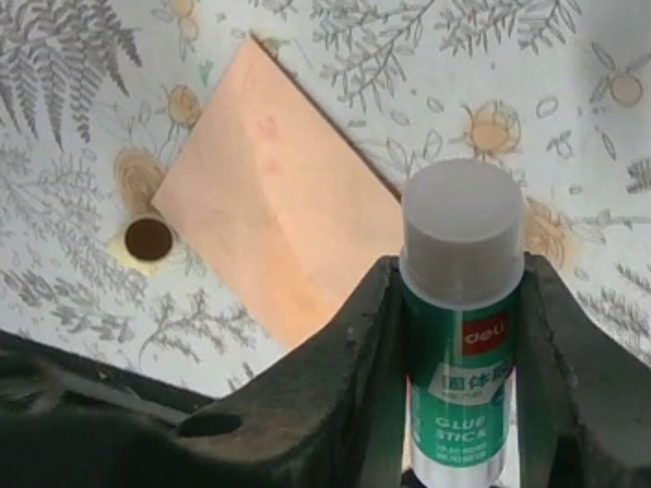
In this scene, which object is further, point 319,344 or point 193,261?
point 193,261

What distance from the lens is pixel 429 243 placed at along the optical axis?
11.6cm

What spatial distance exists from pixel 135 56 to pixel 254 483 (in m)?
0.31

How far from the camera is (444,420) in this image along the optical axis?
141mm

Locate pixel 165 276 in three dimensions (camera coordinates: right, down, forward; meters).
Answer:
(-0.073, 0.014, 0.398)

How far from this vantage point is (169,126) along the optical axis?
1.131ft

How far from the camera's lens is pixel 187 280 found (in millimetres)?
388

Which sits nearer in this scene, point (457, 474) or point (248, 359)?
point (457, 474)

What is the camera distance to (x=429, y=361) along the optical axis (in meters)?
0.13

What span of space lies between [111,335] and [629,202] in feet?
1.02

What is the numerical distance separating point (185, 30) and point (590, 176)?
6.53 inches

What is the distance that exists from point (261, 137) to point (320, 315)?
77mm

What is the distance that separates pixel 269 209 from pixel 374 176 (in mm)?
56

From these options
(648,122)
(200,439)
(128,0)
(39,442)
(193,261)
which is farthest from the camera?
(193,261)

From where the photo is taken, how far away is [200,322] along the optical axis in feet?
1.31

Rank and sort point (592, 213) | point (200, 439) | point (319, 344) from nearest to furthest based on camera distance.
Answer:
point (200, 439)
point (319, 344)
point (592, 213)

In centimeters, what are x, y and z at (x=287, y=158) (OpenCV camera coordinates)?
(-1.3, -3.2, 30.1)

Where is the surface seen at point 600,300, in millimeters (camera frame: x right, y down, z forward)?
(88, 19, 250)

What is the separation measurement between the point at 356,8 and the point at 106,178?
178 mm

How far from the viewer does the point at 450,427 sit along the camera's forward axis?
0.466ft

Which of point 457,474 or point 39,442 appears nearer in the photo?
point 39,442

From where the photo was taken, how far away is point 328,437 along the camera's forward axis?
7.2 centimetres

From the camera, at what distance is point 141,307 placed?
426 millimetres
